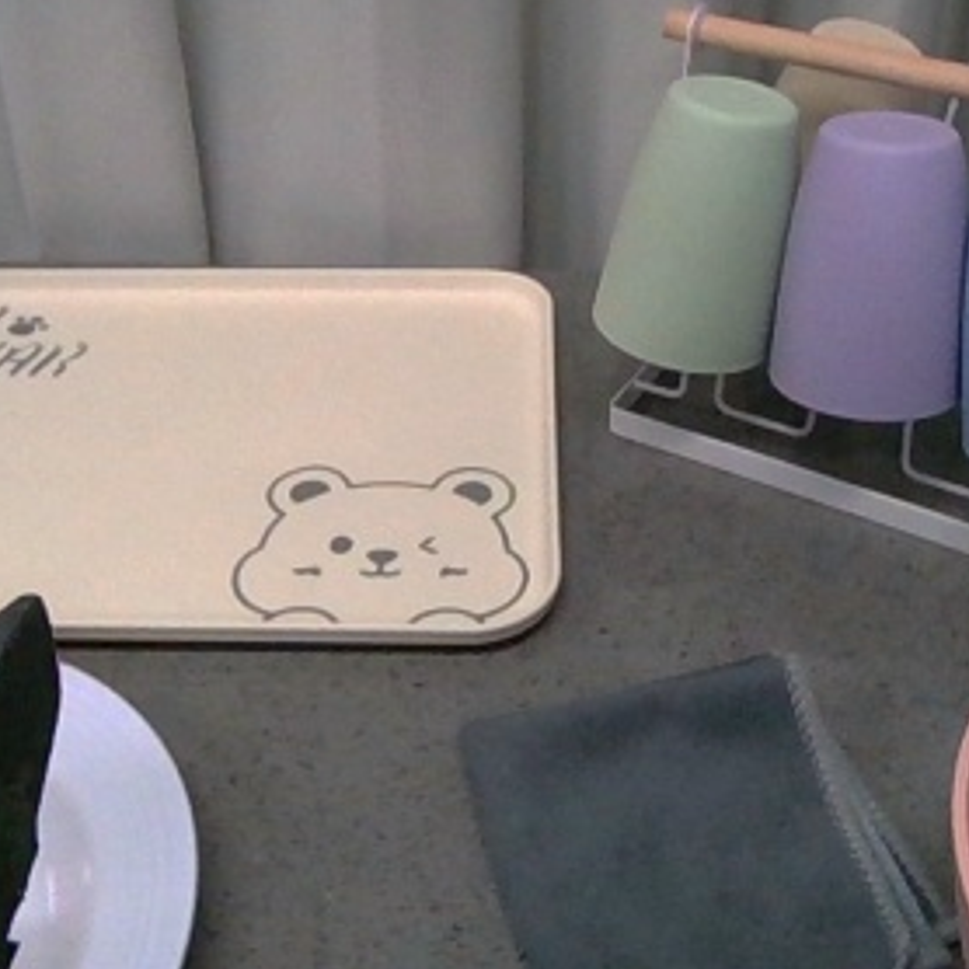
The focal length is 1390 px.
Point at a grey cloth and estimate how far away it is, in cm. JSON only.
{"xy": [712, 894], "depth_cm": 41.6}
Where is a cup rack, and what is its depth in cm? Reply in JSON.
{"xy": [908, 479], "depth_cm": 59.3}
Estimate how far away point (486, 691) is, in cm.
50.4
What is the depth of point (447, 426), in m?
0.65
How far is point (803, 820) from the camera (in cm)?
43.7
